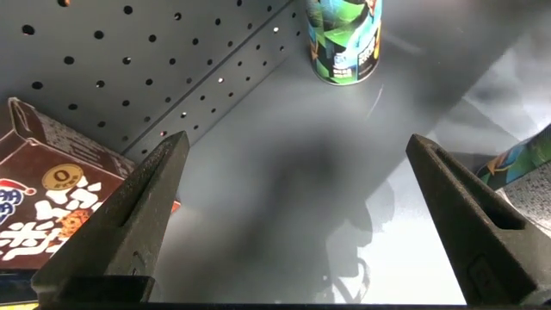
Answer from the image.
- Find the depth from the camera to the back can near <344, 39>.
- 9.2 inches
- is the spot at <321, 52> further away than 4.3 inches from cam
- yes
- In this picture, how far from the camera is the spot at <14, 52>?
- 6.2 inches
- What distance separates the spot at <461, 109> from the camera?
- 9.4 inches
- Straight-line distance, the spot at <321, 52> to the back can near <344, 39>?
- 1.1 inches
